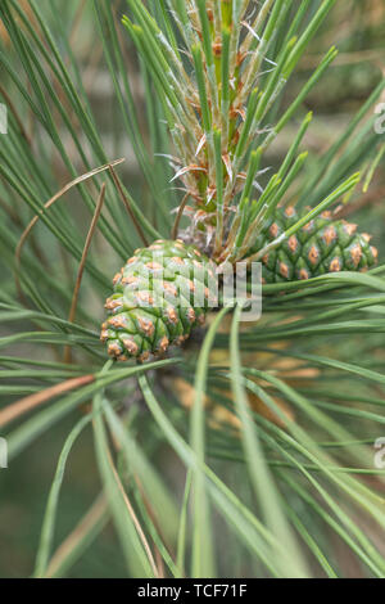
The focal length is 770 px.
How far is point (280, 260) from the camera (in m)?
0.27
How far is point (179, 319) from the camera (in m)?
0.25
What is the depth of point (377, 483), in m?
0.31
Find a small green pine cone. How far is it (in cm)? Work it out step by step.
Location: (313, 248)
Endpoints: (250, 251), (375, 248)
Span in pixels = sqrt((375 - 250)^2 + (251 - 248)^2) = 125 px
True span: about 4.4 cm
Depth = focal length * true span / span in pixels = 770 * 4.4 / 125 = 27.1 cm
